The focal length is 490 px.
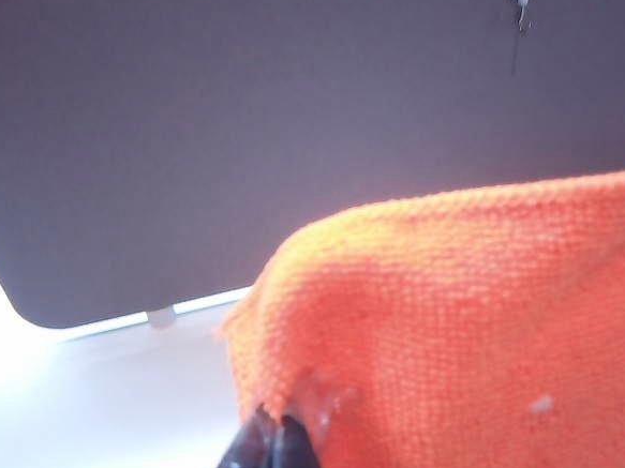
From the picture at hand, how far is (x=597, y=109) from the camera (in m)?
0.434

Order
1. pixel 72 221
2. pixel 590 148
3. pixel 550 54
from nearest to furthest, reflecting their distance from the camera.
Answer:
pixel 72 221, pixel 550 54, pixel 590 148

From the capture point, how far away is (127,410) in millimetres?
369

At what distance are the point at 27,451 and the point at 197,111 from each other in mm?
265

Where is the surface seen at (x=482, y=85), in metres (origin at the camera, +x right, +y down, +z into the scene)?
(0.137, -0.120, 0.387)

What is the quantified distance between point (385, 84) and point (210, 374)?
26.4 cm

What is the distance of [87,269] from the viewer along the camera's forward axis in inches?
15.08

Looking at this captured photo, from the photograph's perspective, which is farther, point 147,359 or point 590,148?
point 590,148

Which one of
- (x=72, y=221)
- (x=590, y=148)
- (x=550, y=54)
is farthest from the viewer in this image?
(x=590, y=148)

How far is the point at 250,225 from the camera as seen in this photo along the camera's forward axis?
0.401 metres

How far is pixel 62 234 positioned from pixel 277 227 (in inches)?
6.29

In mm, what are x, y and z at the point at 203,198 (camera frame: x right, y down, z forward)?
(-84, -27, 376)

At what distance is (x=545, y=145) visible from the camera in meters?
0.440

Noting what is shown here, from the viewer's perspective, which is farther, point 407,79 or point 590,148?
point 590,148

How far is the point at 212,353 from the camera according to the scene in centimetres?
40.8

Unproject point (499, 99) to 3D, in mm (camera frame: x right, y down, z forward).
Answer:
(154, -112, 398)

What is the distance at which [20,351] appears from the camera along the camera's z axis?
1.391 ft

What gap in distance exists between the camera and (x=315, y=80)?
0.347 metres

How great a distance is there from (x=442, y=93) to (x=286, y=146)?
0.130 metres

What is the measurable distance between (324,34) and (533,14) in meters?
0.165

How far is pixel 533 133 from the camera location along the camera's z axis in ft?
1.406

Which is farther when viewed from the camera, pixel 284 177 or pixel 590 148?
pixel 590 148

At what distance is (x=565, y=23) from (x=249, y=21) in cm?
24.8
